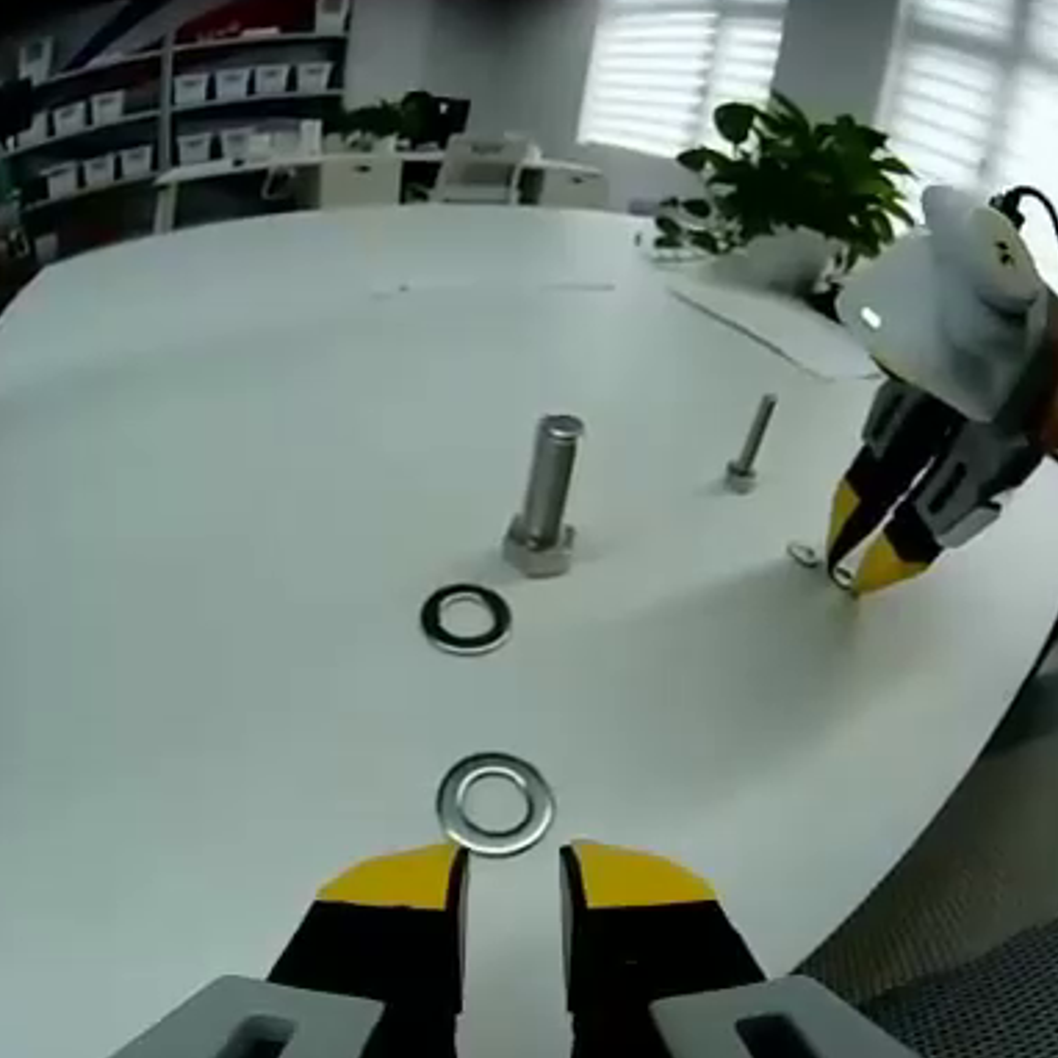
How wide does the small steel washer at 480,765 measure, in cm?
3.7 cm
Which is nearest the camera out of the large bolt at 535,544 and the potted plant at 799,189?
the large bolt
